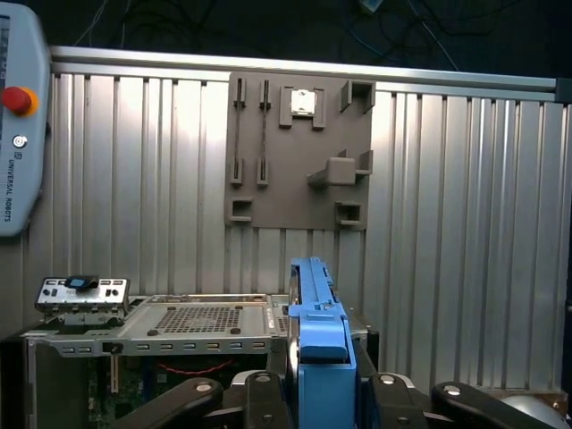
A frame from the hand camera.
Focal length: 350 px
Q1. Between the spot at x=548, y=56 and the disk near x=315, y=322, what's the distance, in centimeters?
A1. 180.3

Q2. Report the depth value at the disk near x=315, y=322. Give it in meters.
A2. 0.128

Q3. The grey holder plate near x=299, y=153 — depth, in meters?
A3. 0.505

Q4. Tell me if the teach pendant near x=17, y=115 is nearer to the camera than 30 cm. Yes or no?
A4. no

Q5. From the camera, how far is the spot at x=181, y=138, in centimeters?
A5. 49.9

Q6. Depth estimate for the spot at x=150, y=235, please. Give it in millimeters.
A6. 500

